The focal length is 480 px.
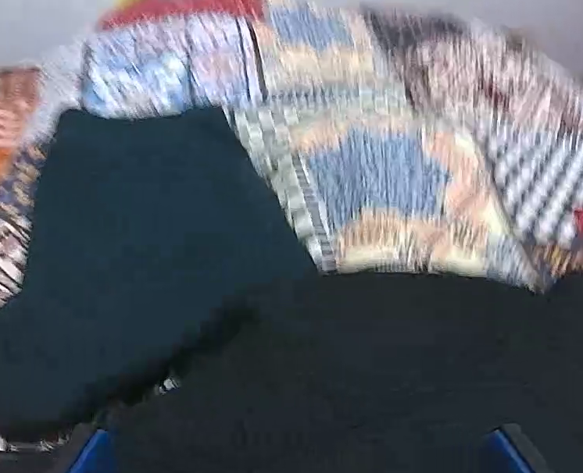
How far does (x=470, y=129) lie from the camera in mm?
484

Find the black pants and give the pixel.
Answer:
(377,406)

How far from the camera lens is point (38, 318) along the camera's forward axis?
0.31 m

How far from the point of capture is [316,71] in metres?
0.57

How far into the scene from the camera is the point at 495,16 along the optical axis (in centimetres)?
152.9

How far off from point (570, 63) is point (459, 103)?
1.70m

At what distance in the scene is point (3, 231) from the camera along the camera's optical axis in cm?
41.4

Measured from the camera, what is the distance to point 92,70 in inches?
21.43

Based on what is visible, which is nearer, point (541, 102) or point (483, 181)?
point (483, 181)

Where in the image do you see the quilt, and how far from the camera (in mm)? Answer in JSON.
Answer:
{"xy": [413, 163], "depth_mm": 391}

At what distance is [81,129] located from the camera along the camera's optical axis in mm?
454

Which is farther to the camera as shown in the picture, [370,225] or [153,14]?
[153,14]

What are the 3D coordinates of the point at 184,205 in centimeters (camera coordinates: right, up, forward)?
(-9.0, 2.7, 40.2)

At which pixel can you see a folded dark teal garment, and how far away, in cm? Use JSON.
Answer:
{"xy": [134, 264], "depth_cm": 35.5}

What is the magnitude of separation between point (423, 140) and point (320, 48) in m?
0.26

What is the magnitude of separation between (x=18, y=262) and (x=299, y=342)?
28.1cm

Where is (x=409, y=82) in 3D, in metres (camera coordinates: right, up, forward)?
(0.146, 0.198, 0.574)

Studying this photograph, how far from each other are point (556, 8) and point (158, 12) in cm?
164.4

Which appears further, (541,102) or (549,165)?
(541,102)

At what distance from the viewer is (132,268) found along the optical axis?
352 mm
